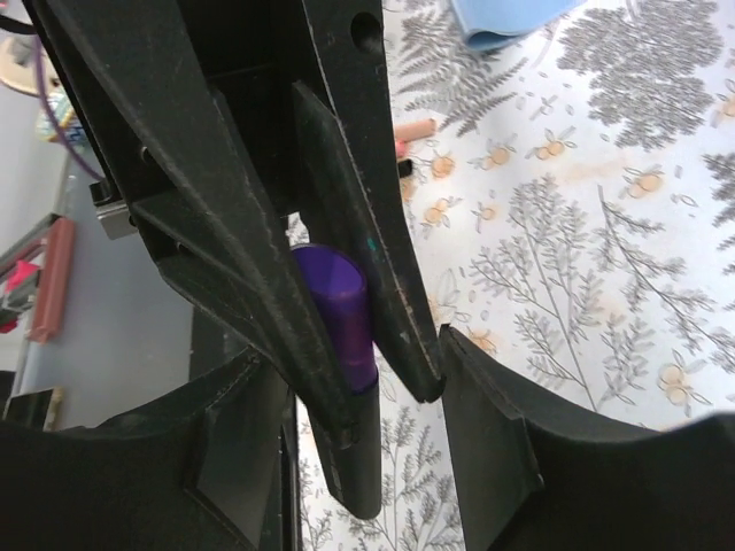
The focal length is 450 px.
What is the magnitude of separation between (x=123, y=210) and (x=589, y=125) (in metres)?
0.267

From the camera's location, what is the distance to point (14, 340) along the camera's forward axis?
0.957 metres

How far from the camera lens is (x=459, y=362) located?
0.366ft

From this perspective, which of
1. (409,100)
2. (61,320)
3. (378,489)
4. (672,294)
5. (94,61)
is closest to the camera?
(94,61)

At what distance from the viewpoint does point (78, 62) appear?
0.321 feet

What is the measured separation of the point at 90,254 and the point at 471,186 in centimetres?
60.4

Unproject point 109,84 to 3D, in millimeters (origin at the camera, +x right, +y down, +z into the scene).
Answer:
(-45, -34, 77)

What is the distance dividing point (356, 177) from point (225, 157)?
0.085ft

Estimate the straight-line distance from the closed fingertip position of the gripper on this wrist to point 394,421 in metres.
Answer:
0.163

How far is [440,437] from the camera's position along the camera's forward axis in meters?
0.274

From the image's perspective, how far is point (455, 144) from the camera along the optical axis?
1.095ft

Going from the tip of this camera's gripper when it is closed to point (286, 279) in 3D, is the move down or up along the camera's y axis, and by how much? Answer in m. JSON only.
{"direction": "up", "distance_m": 0.019}

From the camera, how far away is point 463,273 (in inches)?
11.74

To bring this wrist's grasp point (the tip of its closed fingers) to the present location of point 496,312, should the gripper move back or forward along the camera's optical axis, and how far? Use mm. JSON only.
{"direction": "forward", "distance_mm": 128}

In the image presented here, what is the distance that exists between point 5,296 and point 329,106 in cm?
93.0

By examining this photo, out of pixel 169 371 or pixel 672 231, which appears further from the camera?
pixel 169 371

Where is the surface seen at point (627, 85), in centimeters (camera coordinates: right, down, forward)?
(15.8, -11.9, 27.1)

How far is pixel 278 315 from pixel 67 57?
7.5cm

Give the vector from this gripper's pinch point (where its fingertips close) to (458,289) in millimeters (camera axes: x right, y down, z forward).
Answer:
(61, -13, 147)

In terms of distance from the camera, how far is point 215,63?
0.354ft

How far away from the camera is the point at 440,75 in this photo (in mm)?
363

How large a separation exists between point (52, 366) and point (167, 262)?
2.112 feet

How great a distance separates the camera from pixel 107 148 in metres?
0.107

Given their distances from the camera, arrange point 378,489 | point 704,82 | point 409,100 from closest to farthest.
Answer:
point 378,489 → point 704,82 → point 409,100

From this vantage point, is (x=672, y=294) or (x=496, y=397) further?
(x=672, y=294)

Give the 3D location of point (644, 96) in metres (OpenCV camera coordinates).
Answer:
(0.163, -0.108, 0.263)

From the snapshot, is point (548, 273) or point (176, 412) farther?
point (548, 273)
